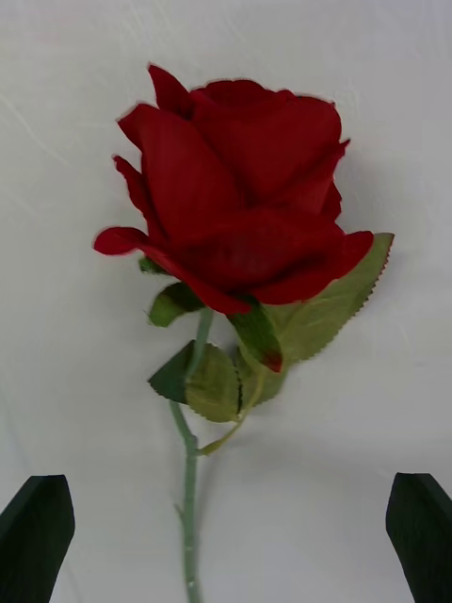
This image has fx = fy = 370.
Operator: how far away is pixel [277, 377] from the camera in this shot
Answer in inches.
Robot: About 6.4 in from the camera.
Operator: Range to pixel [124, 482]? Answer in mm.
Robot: The camera is 205 mm from pixel [124, 482].
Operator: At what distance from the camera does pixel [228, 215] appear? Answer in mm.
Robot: Roughly 88 mm from the viewpoint.
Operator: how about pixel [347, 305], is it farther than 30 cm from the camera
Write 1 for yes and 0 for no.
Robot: 0
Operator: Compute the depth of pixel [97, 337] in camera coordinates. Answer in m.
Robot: It's 0.183 m away.
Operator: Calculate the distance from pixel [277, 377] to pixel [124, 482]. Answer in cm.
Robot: Somewhere around 11.2 cm.
